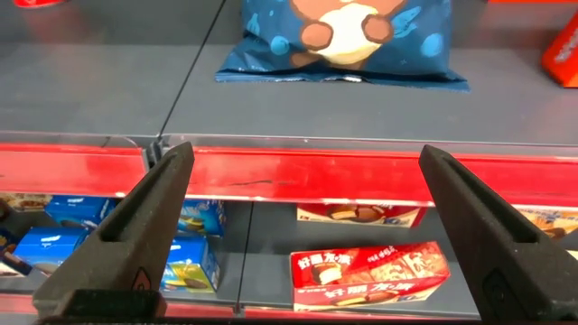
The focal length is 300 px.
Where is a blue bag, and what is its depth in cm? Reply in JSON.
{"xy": [374, 41], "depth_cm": 21.1}
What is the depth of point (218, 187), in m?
0.219
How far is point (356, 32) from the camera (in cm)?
20.8
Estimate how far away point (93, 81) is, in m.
0.259
